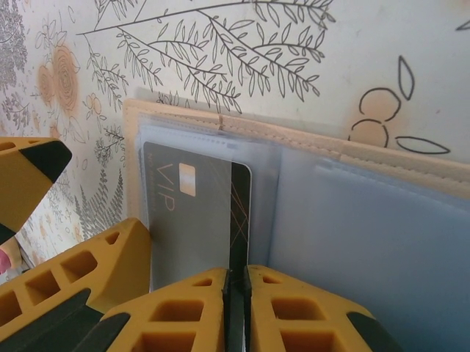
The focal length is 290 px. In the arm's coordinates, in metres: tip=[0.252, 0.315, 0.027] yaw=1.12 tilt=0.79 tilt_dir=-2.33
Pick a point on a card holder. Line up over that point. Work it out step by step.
Card holder: pixel (366, 223)
Where the gripper would land: (255, 269)
Gap right in the image ≈ 0.033 m
Gap up in the image ≈ 0.025 m
Image right, in the arm's axes = (cos(yaw), sin(yaw)) = (cos(1.12), sin(1.12)) = (0.436, 0.900)
Image up, in the arm's axes = (-sin(yaw), cos(yaw)) = (-0.900, 0.436)
Move = gap right × image right + gap up × image up = 0.033 × (0.436, 0.900) + 0.025 × (-0.900, 0.436) = (-0.008, 0.041) m
New position = tip + move = (0.252, 0.315) + (-0.008, 0.041) = (0.244, 0.356) m
Length of the move = √((-0.008)² + 0.041²) = 0.042 m
Lined up before moving (within 0.02 m)? 0.042 ≥ 0.02, so no
